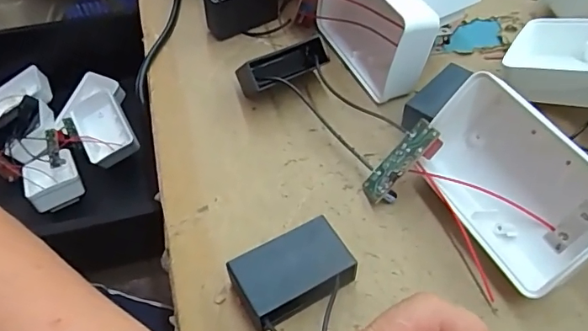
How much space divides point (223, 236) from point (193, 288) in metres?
0.028

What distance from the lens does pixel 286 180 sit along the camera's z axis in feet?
0.818

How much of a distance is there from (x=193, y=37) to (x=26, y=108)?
0.391 m

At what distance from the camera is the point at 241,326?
201mm

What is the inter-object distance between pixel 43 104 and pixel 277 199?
0.520 meters

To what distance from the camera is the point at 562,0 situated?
12.26 inches

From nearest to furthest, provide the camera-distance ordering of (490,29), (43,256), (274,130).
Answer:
(43,256) → (274,130) → (490,29)

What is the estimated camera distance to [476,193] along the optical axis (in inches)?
8.63

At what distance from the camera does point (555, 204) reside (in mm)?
208

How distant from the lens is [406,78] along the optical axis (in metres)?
0.274

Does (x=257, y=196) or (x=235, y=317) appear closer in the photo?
(x=235, y=317)

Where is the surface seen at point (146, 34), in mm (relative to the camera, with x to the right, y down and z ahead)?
(-101, -90, 338)

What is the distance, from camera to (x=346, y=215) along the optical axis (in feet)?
0.767

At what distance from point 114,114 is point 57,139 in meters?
0.076

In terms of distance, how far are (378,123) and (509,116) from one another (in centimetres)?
7.1

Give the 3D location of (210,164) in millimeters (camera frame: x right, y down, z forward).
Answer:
(-45, 0, 260)

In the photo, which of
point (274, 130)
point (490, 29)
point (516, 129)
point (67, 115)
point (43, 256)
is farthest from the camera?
point (67, 115)

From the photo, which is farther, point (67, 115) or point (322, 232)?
point (67, 115)

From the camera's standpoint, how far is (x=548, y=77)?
10.01 inches

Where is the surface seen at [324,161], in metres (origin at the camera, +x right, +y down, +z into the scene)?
(0.016, -0.002, 0.257)

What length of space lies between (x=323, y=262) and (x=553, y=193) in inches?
4.23

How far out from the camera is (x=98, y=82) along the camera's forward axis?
64.9 cm

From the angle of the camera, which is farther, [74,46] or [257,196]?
[74,46]
